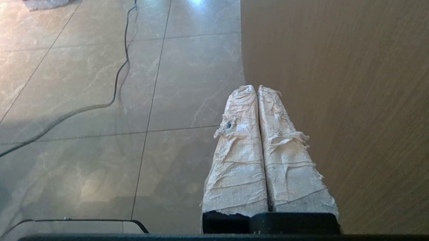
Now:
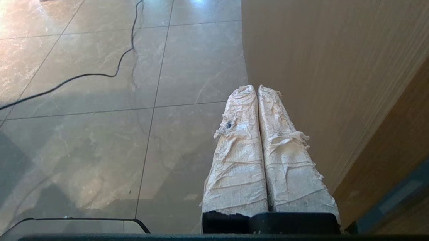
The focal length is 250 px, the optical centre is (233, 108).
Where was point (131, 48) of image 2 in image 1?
[124, 63]
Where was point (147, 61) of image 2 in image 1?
[140, 79]
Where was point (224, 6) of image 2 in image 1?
[223, 16]
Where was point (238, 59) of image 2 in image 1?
[237, 76]
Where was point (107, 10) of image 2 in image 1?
[99, 21]
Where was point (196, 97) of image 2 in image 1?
[192, 120]
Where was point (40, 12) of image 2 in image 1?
[29, 23]
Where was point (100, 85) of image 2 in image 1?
[89, 106]
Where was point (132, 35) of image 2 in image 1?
[125, 49]
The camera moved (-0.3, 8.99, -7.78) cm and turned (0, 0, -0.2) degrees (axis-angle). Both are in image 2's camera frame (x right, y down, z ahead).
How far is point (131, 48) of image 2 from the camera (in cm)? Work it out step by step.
Match in image 1: (124, 63)
Lens distortion: small
With the camera's turn undone = (124, 63) rotated by (0, 0, 0.2) degrees = (124, 63)
Disparity in y = 63 - 48 = 15 px
Pixels from centre = 63 - 108 = -45 px
Depth = (focal length × move down - pixels from centre × move ahead) / disparity = (250 × 8.99 - (-45) × (-7.78)) / 15 = (2247.5 - 350.1) / 15 = 1897.4 / 15 = 126.5 cm
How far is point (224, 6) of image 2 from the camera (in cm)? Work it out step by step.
Match in image 1: (223, 16)
Lens distortion: small
With the camera's turn undone = (223, 16) rotated by (0, 0, 0.2) degrees = (223, 16)
Disparity in y = 16 - 6 = 10 px
Pixels from centre = 16 - 108 = -92 px
Depth = (focal length × move down - pixels from centre × move ahead) / disparity = (250 × 8.99 - (-92) × (-7.78)) / 10 = (2247.5 - 715.76) / 10 = 1531.74 / 10 = 153.2 cm
